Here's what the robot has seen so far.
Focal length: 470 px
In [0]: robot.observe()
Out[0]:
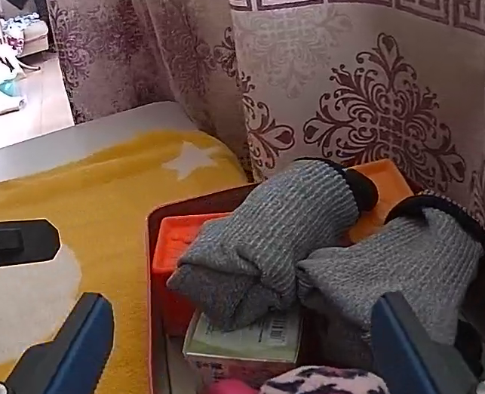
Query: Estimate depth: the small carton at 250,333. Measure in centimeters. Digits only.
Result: 20.9
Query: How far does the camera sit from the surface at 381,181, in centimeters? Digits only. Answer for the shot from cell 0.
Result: 27.8
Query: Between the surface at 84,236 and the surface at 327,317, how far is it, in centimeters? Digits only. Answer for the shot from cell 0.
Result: 25.8
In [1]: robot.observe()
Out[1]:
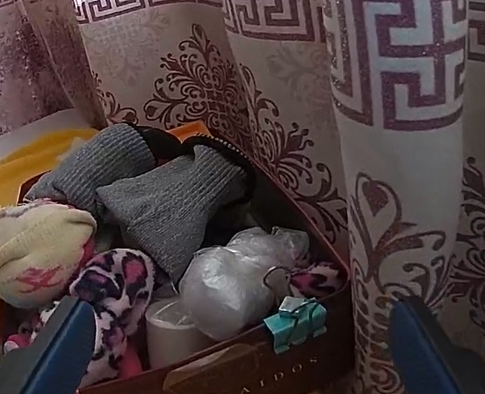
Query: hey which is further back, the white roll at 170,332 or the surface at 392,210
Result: white roll at 170,332
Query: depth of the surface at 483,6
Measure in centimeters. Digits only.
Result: 16.0
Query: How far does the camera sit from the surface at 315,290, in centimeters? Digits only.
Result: 21.7
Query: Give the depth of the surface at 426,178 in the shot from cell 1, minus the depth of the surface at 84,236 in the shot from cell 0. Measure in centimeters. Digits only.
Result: -24.8
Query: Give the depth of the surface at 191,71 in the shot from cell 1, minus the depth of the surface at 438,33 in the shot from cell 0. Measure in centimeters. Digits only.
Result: 16.8
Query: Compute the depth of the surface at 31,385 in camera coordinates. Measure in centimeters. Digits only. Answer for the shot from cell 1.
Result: 7.8
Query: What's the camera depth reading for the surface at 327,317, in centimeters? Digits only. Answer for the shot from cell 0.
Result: 19.4
